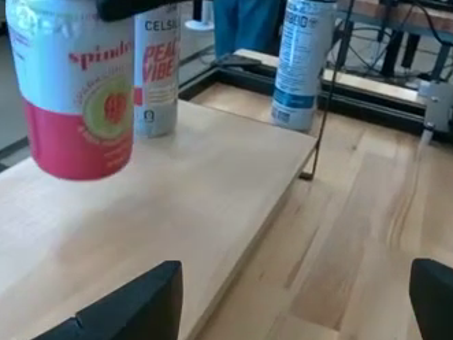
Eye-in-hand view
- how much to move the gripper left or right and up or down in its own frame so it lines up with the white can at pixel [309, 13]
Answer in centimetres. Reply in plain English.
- The alignment correction needed for the white can at pixel [309, 13] in the gripper frame is 4.2 centimetres to the right and 8.7 centimetres up.
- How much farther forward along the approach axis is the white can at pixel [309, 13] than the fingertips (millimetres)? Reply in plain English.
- The forward distance from the fingertips along the gripper's pointing direction to the white can at pixel [309, 13] is 428 millimetres.
